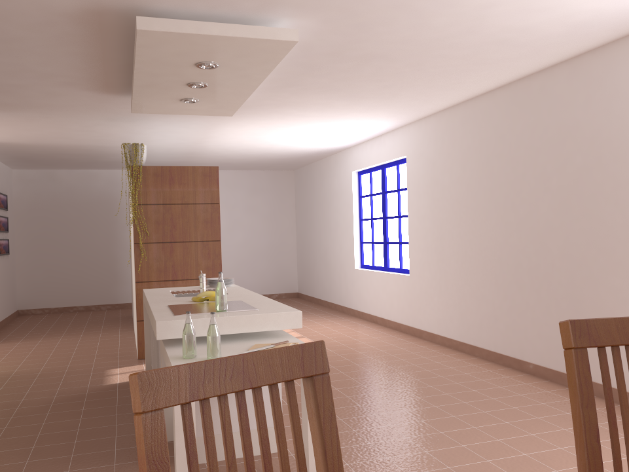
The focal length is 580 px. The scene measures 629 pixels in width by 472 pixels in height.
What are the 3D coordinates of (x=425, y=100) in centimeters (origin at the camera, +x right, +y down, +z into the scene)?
(107, -131, 563)

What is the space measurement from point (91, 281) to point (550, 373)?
8065 millimetres

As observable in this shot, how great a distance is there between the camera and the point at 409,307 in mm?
6977

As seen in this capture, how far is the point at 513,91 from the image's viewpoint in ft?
16.5

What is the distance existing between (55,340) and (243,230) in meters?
4.51

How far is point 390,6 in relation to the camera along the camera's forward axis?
10.7 ft

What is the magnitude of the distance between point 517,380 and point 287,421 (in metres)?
2.04

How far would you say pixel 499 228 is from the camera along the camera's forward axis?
528 cm

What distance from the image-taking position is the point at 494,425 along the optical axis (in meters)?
3.67

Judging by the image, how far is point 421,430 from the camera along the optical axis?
142 inches

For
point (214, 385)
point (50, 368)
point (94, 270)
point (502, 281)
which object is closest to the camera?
point (214, 385)

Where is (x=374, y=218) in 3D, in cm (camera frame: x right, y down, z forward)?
(84, -24, 809)

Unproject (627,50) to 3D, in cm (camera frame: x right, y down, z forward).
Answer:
(209, -124, 391)

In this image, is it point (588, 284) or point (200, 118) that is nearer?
point (588, 284)

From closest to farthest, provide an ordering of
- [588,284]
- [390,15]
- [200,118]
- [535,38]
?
[390,15] → [535,38] → [588,284] → [200,118]

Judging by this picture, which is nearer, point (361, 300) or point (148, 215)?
point (148, 215)

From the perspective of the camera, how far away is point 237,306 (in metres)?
3.62

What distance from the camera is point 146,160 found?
9294mm

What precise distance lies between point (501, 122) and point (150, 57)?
3.14 m

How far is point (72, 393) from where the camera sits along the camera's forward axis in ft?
15.5

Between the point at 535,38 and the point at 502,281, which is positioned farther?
the point at 502,281

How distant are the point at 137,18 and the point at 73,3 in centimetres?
34

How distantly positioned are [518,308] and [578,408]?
13.6ft
